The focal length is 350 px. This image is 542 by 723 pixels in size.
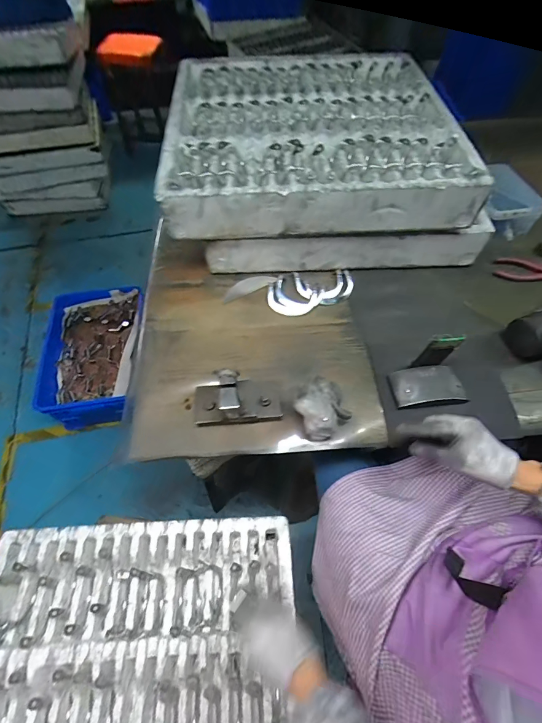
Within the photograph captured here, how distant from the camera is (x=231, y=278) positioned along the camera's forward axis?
700mm

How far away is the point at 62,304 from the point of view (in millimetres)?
1442

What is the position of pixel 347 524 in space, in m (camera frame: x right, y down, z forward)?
(0.121, 0.257, 0.546)

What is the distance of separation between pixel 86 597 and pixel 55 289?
1.544 metres

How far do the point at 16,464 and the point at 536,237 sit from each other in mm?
1804

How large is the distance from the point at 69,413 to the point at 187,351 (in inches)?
34.85

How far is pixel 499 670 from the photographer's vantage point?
0.730 feet

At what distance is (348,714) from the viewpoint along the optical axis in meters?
0.329

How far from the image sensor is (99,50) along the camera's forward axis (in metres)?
1.849

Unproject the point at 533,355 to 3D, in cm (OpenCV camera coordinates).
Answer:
(44.4, -1.0, 58.5)

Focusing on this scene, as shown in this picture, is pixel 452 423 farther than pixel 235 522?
No

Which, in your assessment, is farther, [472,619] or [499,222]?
[499,222]

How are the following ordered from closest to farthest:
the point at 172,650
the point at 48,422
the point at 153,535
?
the point at 172,650, the point at 153,535, the point at 48,422

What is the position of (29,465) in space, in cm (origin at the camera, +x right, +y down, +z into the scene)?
(-88.8, 38.3, 126.9)

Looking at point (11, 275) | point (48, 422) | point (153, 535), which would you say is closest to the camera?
point (153, 535)

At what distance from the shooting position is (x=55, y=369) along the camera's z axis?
4.420 feet

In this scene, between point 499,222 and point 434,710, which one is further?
point 499,222

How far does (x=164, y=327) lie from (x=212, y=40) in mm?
2035

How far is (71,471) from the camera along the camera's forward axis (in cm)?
123.0

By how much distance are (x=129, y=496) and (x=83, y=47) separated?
2.216 meters

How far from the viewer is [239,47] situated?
172.3 centimetres

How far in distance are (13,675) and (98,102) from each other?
267.2 cm

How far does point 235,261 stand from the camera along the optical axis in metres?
0.676
